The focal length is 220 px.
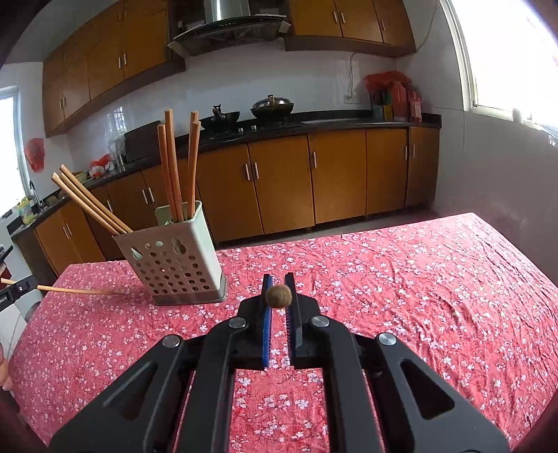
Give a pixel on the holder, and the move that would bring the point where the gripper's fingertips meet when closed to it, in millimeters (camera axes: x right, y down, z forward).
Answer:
[174, 258], offset (-137, 5, 127)

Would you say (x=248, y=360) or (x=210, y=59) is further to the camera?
(x=210, y=59)

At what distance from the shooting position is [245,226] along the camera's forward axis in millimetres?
1523

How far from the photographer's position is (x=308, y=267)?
0.35 metres

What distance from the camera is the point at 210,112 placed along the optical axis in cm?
158.9

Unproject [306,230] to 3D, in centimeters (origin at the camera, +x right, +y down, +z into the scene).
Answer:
(21.0, 2.8, 163.3)

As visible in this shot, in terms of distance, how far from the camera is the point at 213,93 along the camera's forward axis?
151.5 cm

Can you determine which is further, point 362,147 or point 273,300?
point 362,147

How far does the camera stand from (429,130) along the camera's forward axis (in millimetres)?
1267

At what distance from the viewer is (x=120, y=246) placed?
0.24 metres

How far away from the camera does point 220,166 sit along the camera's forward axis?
4.244 feet

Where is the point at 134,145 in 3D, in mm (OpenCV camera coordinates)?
(-1314, -741, 1548)

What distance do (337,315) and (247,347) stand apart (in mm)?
224

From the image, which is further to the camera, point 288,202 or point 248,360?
point 288,202

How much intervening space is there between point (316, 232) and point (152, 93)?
6.220 feet

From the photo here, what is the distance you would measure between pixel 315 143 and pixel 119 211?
151.4 centimetres

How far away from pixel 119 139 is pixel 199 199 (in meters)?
1.13

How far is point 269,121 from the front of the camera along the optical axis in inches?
55.32
